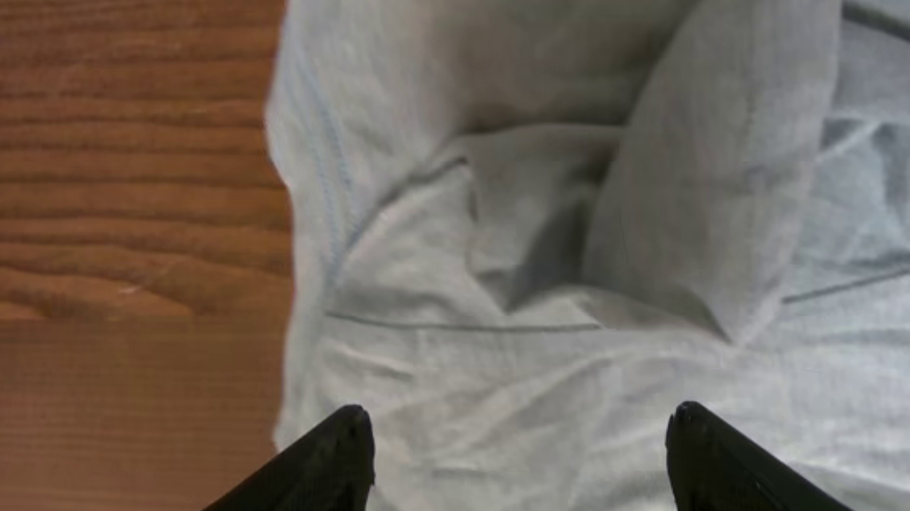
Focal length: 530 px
1. Which way to the cloth at x=654, y=166 from the tool tip, left or right?
right
2. End effector frame, image vertical: up or down toward the cloth at x=654, y=166?
That's a move up.
3. Give me the depth of the cloth at x=654, y=166.
15.1 cm.
